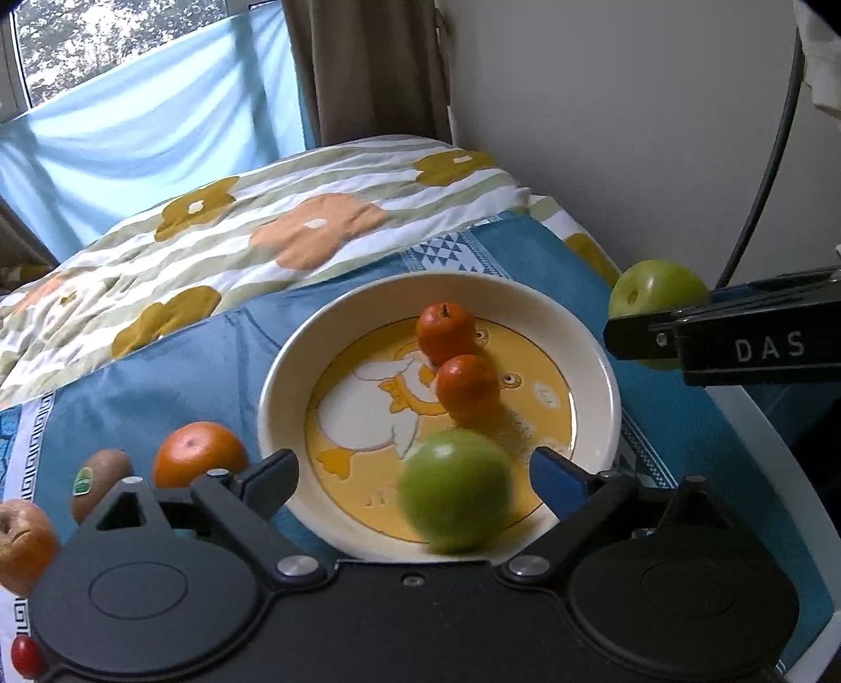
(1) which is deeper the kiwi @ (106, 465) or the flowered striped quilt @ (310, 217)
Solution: the flowered striped quilt
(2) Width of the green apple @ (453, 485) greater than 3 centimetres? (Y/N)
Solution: Y
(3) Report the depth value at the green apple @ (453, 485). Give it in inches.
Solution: 6.2 inches
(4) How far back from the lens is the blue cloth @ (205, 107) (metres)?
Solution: 1.092 metres
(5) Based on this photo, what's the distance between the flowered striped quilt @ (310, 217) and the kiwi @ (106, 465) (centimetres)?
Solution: 74.5 centimetres
